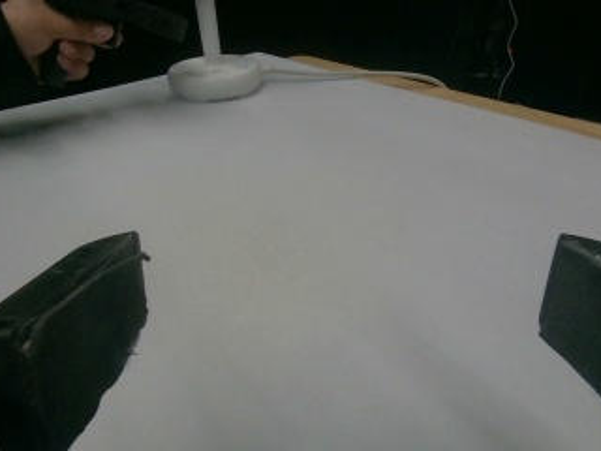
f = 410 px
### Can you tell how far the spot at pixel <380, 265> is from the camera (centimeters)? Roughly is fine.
Approximately 24 cm

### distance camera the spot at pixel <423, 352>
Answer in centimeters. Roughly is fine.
Approximately 19 cm

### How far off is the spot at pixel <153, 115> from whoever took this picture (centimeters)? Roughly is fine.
Approximately 45 cm

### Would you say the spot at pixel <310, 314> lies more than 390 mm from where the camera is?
No

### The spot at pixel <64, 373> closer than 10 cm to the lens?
Yes

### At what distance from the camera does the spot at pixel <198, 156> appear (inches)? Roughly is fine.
Approximately 14 in

